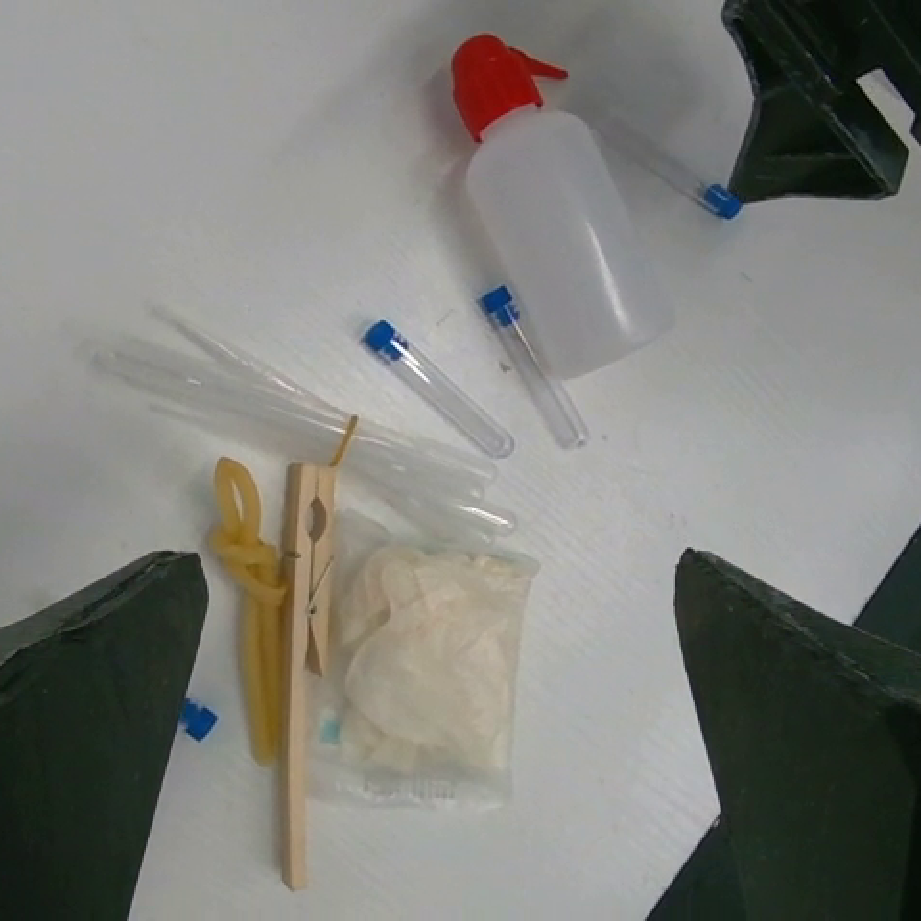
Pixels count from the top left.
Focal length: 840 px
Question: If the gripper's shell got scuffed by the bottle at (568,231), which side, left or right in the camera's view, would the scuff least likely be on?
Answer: left

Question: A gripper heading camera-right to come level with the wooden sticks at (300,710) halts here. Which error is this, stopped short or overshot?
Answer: overshot

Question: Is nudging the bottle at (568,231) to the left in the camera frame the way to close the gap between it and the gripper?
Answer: yes

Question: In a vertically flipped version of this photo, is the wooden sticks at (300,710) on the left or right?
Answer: left

